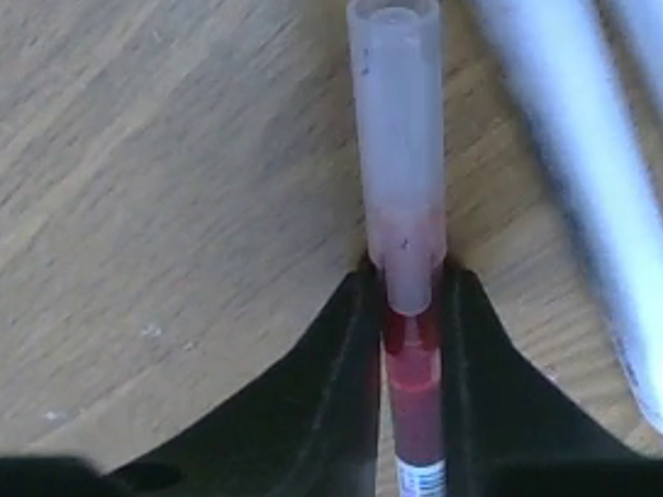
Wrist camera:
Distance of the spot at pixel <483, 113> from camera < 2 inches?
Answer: No
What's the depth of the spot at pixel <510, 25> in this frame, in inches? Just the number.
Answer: 4.6
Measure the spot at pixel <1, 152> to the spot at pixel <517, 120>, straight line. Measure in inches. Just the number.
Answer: 2.9
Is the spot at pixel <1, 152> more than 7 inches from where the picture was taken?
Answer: No
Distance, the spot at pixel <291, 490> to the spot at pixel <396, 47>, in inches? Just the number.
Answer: 2.4
